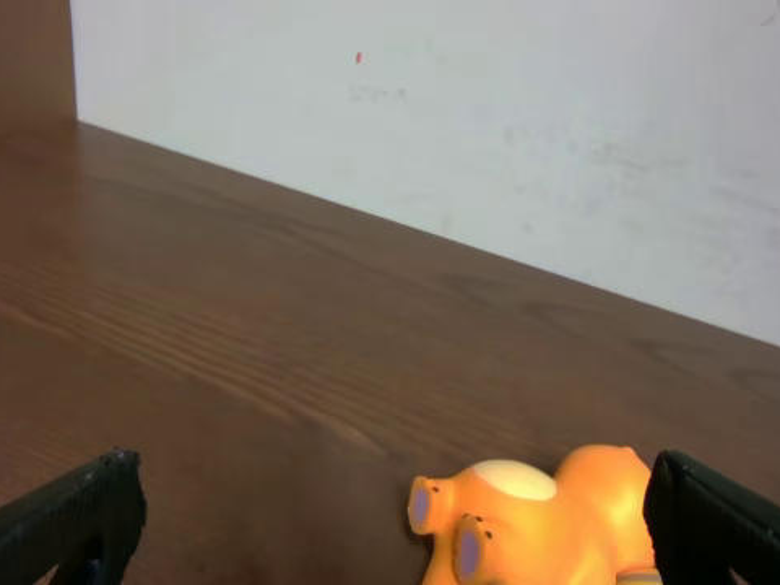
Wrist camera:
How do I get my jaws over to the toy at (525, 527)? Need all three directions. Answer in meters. right: 0.058 m, then down: 0.109 m, then forward: 0.081 m
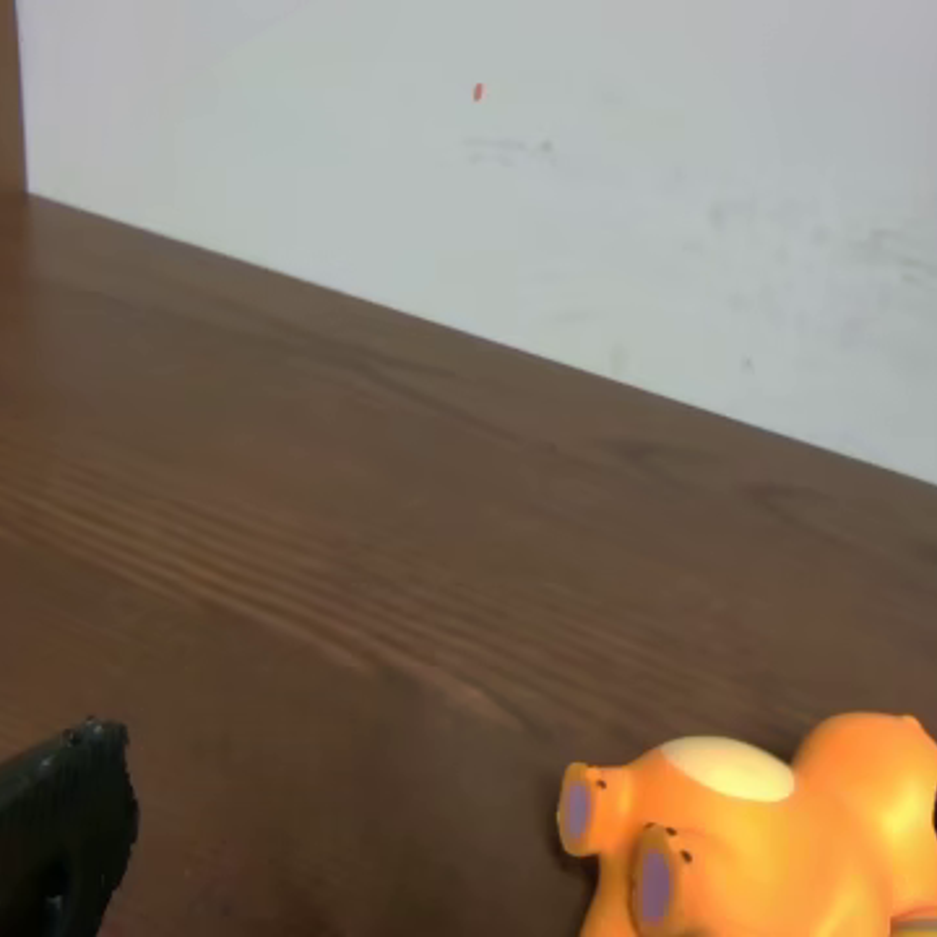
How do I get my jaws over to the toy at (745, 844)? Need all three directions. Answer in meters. right: 0.058 m, then down: 0.109 m, then forward: 0.081 m
